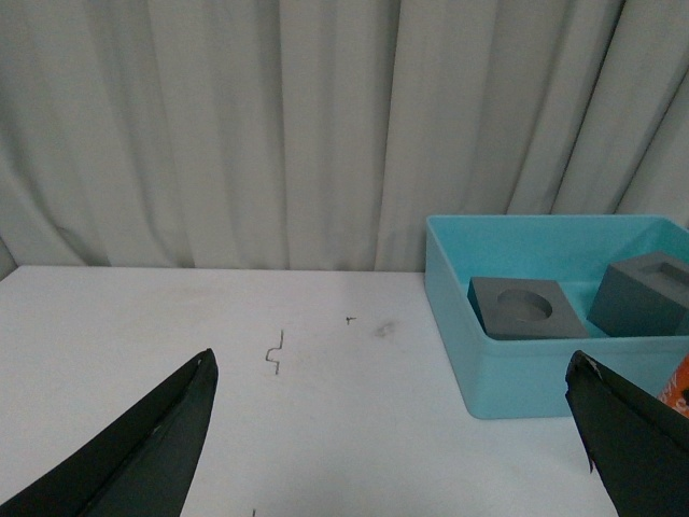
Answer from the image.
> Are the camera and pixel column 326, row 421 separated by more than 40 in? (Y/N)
N
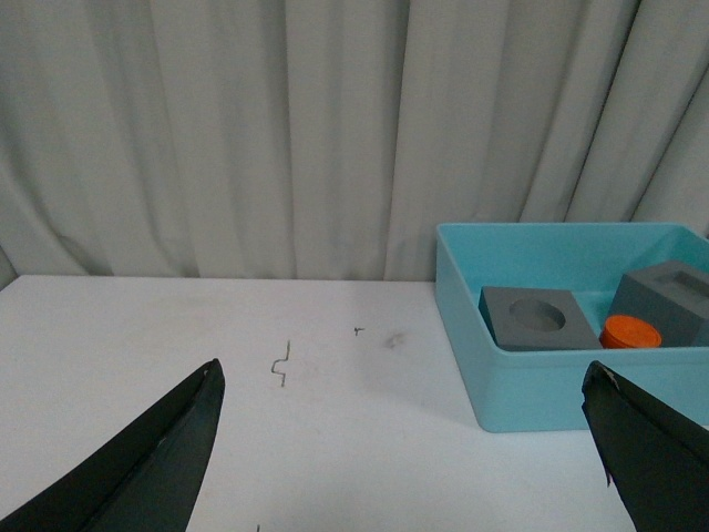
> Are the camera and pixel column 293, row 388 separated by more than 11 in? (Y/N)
Y
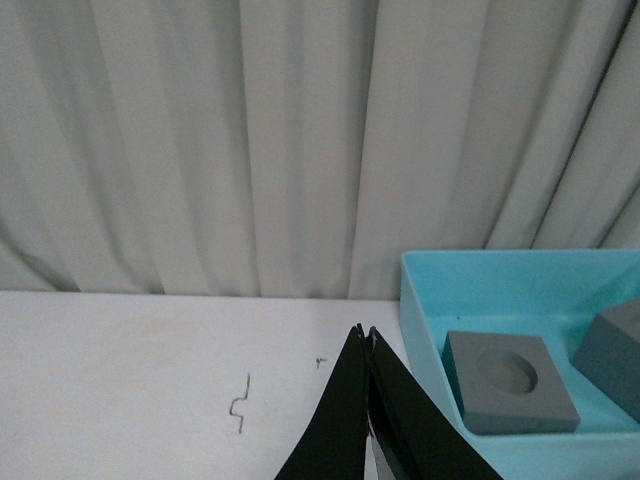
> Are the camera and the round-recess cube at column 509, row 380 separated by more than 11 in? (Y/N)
Y
